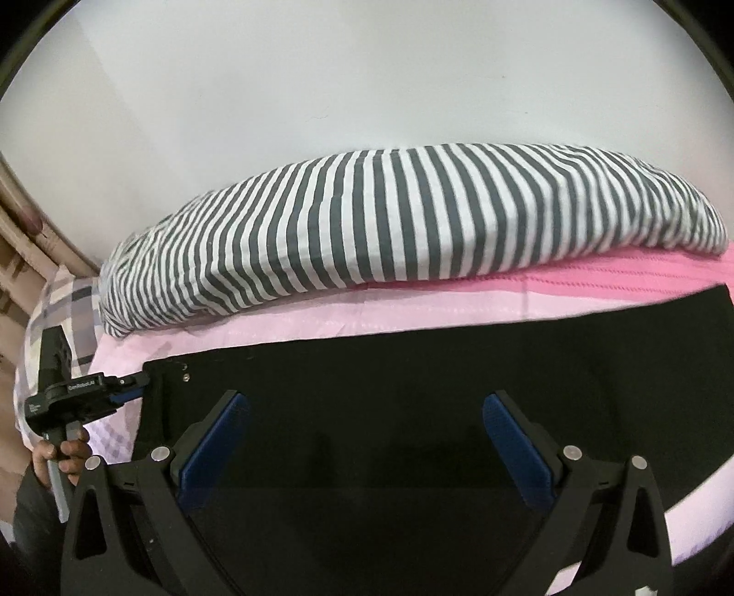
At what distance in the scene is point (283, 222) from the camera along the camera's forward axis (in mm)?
227

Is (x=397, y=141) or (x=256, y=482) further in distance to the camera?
(x=397, y=141)

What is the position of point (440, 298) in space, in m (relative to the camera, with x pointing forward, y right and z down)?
(0.239, 0.065, -0.012)

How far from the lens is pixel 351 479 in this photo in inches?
6.73

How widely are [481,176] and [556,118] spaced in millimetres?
173

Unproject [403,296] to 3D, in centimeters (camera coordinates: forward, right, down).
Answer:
(25.1, 3.4, -1.4)

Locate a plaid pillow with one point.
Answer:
(69, 312)

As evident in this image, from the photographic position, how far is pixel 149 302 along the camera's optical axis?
11.53 inches

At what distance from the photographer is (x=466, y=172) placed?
0.208 meters

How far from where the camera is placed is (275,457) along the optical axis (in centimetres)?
19.3

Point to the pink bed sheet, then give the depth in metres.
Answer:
(320, 316), 0.266 metres

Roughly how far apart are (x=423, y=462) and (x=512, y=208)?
0.201 metres

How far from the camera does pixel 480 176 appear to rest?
7.97 inches

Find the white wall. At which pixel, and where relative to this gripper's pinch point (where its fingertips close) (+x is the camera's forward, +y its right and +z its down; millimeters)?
(367, 82), offset (110, 2, -293)

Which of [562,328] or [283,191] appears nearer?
[562,328]

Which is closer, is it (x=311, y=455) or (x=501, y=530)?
(x=501, y=530)

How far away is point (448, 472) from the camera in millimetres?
158

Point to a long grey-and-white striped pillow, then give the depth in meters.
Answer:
(413, 220), 0.211 meters

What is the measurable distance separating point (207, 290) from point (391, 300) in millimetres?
191

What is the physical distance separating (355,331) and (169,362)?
9.37 inches

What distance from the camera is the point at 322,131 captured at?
299 mm
